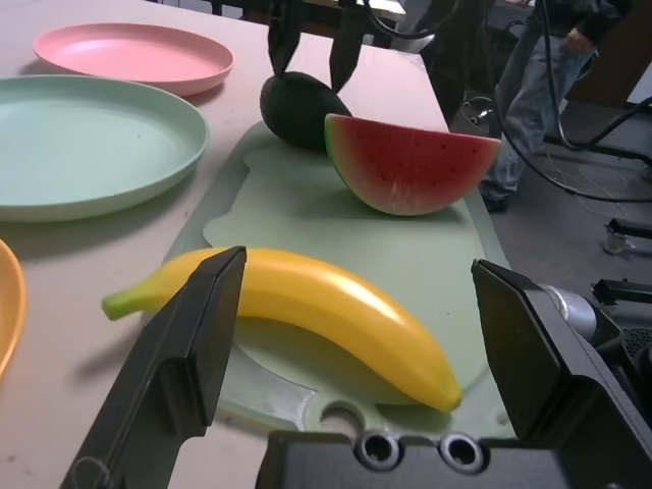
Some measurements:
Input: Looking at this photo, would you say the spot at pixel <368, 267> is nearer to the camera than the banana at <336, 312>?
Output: No
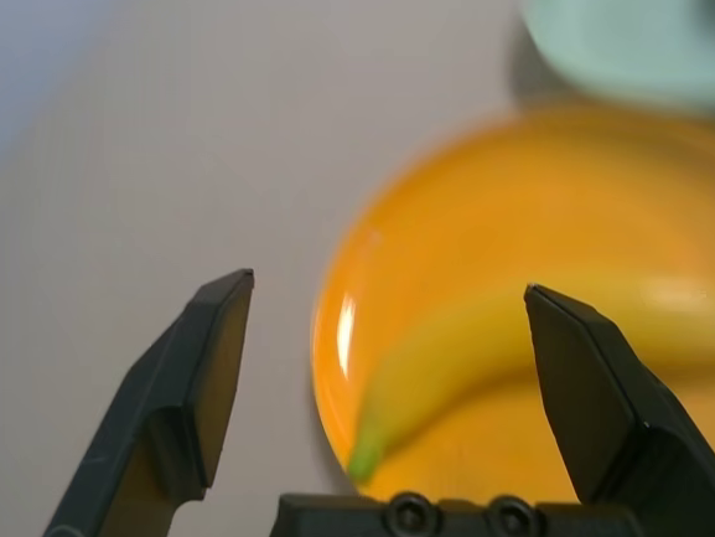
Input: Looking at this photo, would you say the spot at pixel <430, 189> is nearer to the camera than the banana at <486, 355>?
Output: No
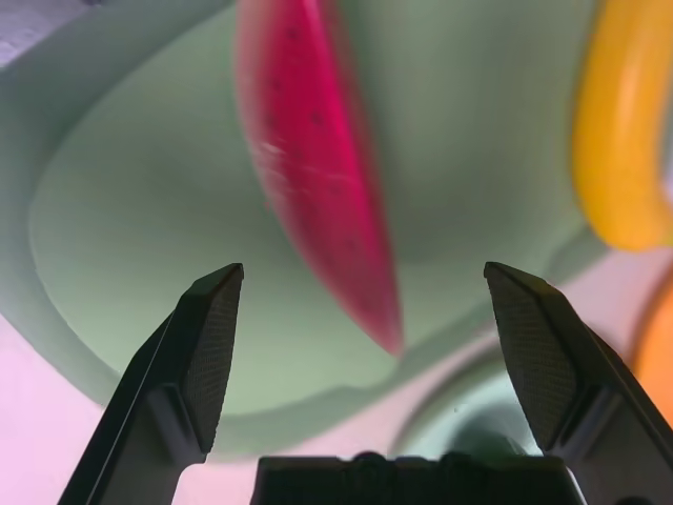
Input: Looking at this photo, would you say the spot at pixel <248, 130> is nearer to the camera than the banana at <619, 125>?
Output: Yes
